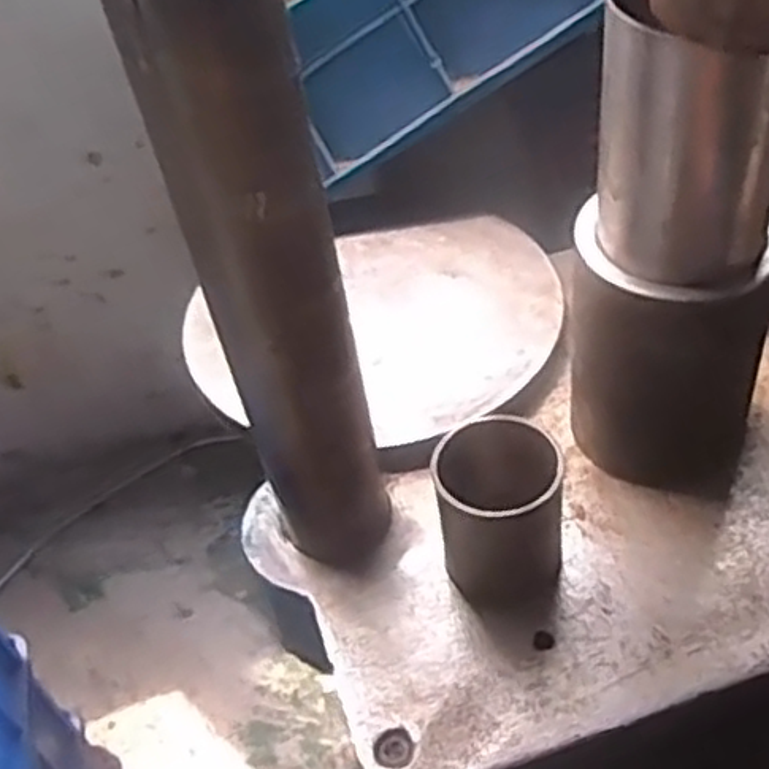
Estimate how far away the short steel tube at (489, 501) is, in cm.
55.0
